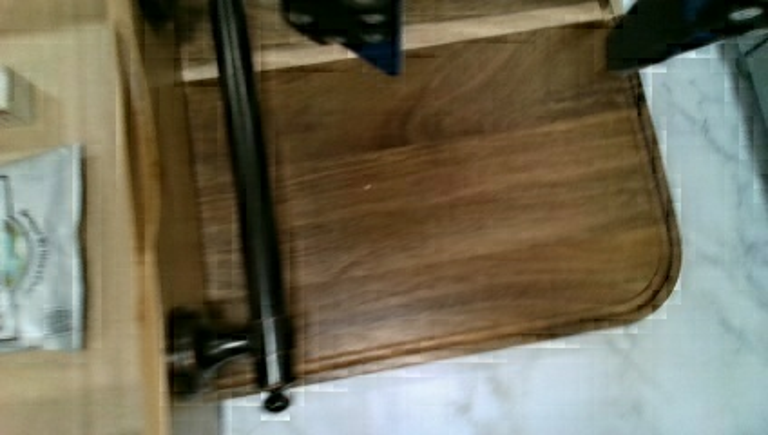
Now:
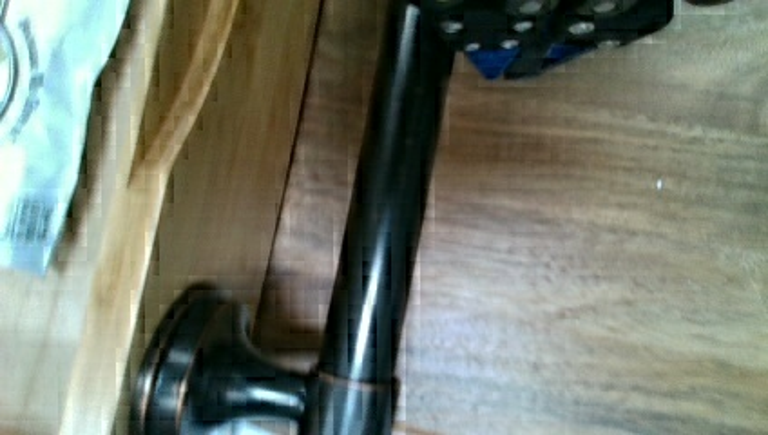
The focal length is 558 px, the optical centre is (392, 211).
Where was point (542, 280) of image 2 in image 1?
[327, 257]
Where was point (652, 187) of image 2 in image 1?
[365, 190]
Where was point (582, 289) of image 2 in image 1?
[347, 254]
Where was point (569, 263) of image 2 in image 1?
[337, 243]
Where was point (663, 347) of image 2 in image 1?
[397, 268]
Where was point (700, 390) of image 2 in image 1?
[422, 282]
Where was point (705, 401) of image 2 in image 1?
[426, 287]
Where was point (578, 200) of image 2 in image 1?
[331, 209]
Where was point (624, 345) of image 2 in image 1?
[378, 274]
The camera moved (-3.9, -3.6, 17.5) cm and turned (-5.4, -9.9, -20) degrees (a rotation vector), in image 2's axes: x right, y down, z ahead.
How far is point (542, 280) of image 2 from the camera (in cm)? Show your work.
Same point in image 1: (327, 257)
Lens distortion: small
Without the rotation = (327, 257) rotated by (5.4, 9.9, 20) degrees = (419, 197)
Disparity in x = 419 - 542 = -123 px
Pixels from centre = 419 - 392 = 27 px
Depth = (focal length * move right - pixels from centre * move ahead) / disparity = (558 * (-3.9) - 27 * 17.5) / (-123) = (-2176.2 - 472.5) / (-123) = -2648.7 / (-123) = 21.5 cm
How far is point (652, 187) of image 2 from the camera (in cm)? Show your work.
Same point in image 1: (365, 190)
Lens distortion: small
Without the rotation = (365, 190) rotated by (5.4, 9.9, 20) degrees = (478, 146)
Disparity in x = 478 - 652 = -174 px
Pixels from centre = 478 - 392 = 86 px
Depth = (focal length * move right - pixels from centre * move ahead) / disparity = (558 * (-3.9) - 86 * 17.5) / (-174) = (-2176.2 - 1505) / (-174) = -3681.2 / (-174) = 21.2 cm
